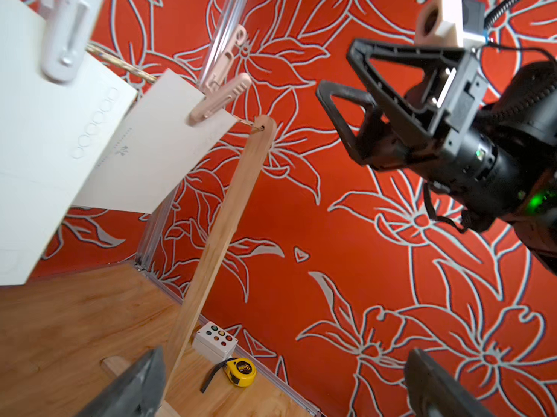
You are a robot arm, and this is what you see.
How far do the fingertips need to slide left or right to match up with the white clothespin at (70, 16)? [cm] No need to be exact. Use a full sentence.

The sideways correction needed to align the end effector with the white clothespin at (70, 16) is 10 cm left.

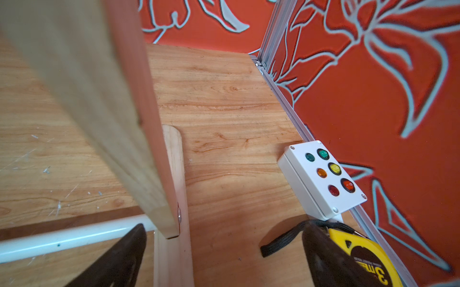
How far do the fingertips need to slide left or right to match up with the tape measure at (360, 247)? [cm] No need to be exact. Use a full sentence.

The sideways correction needed to align the end effector with the tape measure at (360, 247) is 13 cm right.

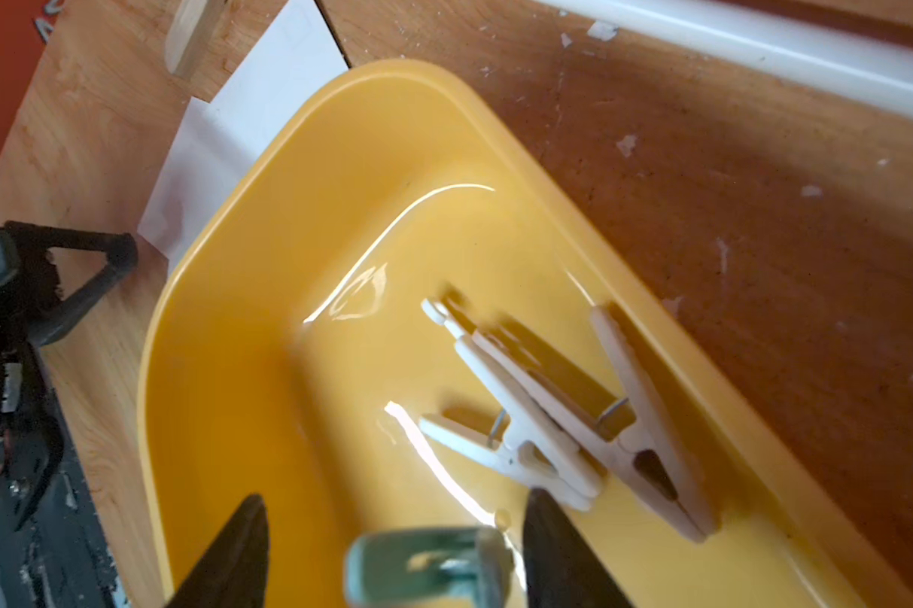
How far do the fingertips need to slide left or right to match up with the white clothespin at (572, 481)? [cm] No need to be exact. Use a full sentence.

The sideways correction needed to align the end effector with the white clothespin at (572, 481) is 5 cm right.

